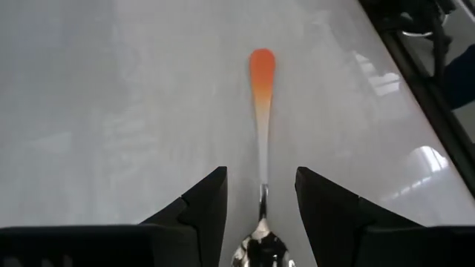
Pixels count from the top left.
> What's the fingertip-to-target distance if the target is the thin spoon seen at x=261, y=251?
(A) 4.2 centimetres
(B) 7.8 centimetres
(A) 4.2 centimetres
